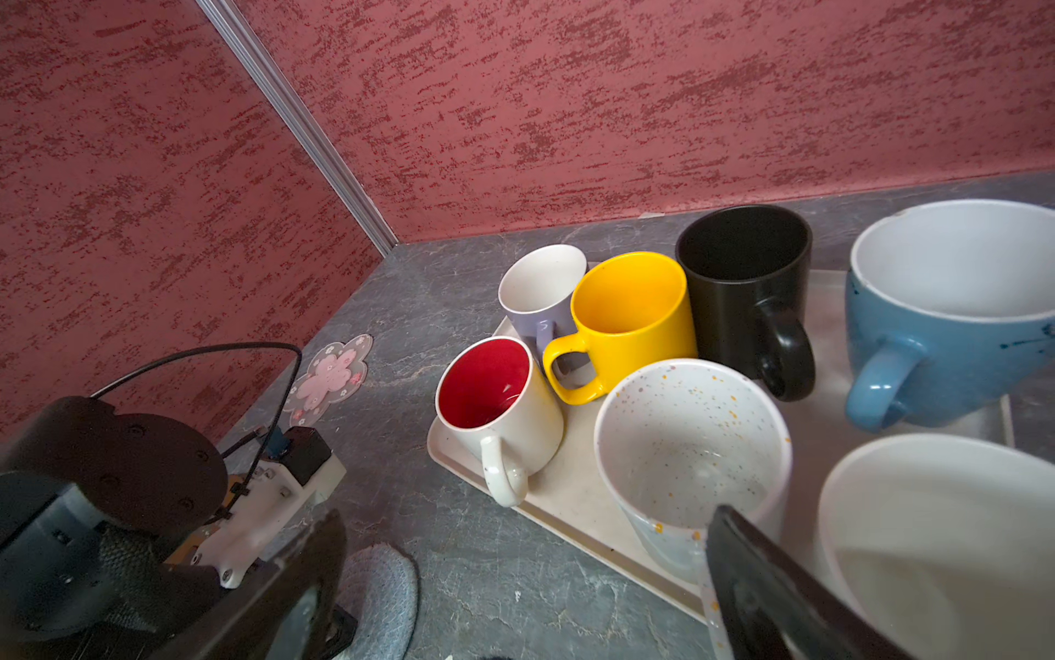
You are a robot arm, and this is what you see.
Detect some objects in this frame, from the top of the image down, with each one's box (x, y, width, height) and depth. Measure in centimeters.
black mug: [675, 205, 140, 197]; 29.2 cm
blue mug: [498, 244, 90, 131]; 38.1 cm
yellow mug: [543, 252, 155, 153]; 31.3 cm
pink flower coaster: [283, 334, 90, 92]; 54.2 cm
white mug: [435, 337, 129, 170]; 33.7 cm
white speckled mug: [594, 359, 198, 298]; 25.7 cm
gray fabric coaster: [337, 544, 81, 116]; 29.9 cm

